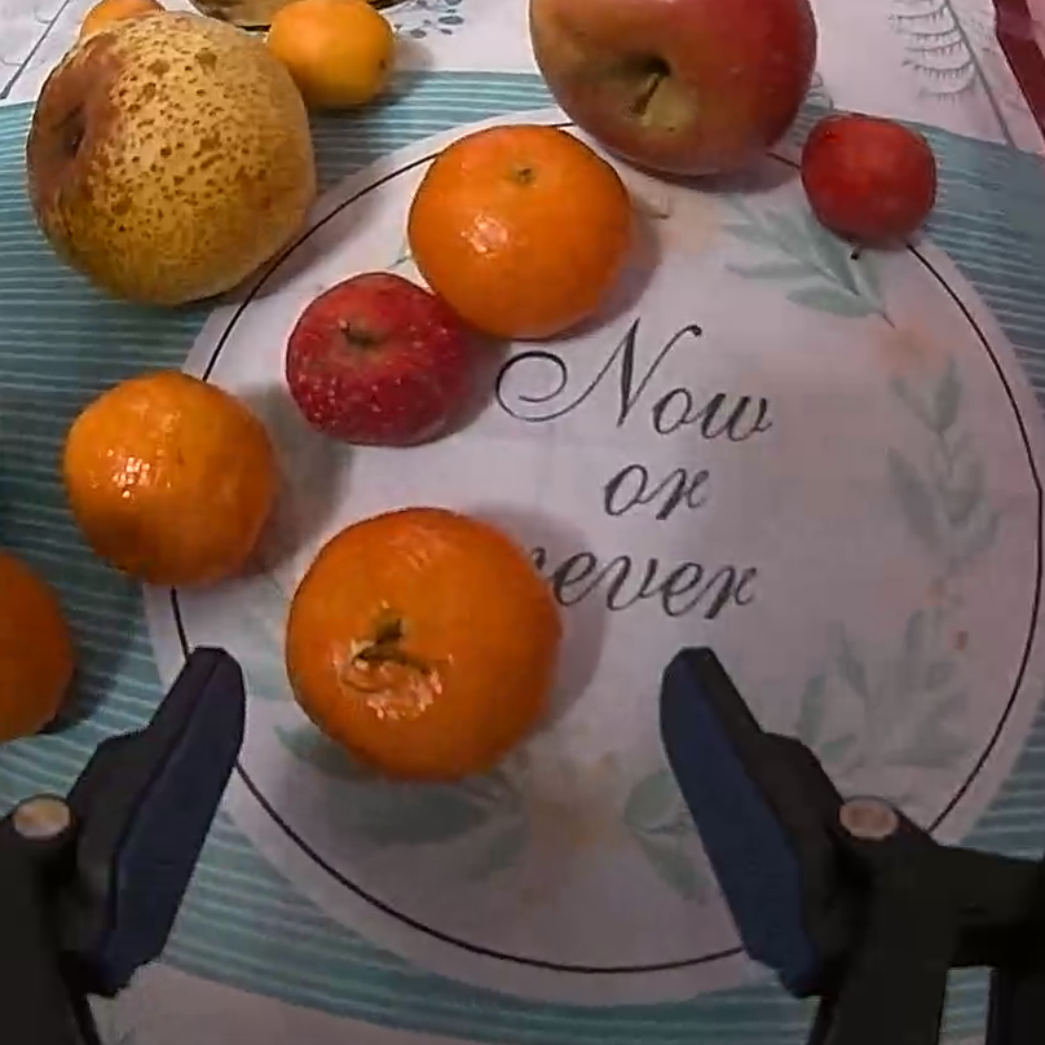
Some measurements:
**Which direction should the spotted pear be nudged, right or left, to bring it sideways toward the tangerine near column 424, row 643 in the picture?**
Right

**In a swap of the tangerine near column 424, row 643 and the spotted pear, is the tangerine near column 424, row 643's trip across the image toward the right or left?**
Left

